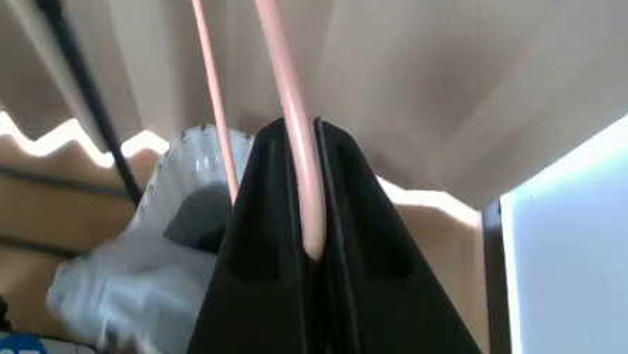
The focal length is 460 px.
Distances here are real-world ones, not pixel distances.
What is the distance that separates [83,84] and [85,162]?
673 mm

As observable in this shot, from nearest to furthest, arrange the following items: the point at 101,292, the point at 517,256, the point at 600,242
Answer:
1. the point at 101,292
2. the point at 600,242
3. the point at 517,256

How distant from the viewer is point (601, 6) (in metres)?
0.601

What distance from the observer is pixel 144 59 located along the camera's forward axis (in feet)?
2.621

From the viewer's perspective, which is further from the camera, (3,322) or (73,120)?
(73,120)

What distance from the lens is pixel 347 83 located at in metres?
0.797

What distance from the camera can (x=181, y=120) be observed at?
3.148 feet

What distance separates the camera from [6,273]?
3.154 feet

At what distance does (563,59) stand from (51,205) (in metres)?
1.068

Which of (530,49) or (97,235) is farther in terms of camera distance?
(97,235)

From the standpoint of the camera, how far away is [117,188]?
3.519 ft

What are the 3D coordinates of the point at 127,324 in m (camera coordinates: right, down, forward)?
(-0.211, 0.168, 0.509)

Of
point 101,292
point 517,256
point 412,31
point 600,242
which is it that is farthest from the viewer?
point 517,256

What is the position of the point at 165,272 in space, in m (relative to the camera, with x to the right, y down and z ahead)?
(-0.185, 0.120, 0.565)

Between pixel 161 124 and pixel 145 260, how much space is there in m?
0.530

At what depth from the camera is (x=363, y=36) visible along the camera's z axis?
68.6 centimetres

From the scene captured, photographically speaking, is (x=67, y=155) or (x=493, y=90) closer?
(x=493, y=90)

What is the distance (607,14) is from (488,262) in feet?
2.244

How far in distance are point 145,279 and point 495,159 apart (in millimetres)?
770

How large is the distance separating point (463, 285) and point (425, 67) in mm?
622

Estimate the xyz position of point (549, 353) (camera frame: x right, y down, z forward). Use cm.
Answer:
(45.7, 34.3, 94.4)

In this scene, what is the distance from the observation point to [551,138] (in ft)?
2.972

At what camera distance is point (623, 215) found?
0.824 meters
